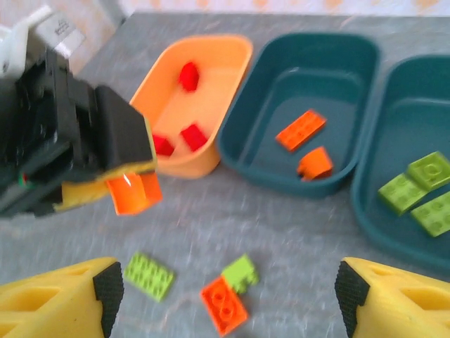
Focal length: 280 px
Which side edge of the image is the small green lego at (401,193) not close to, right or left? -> left
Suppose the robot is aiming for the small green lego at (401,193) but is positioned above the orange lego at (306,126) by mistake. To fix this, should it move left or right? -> right
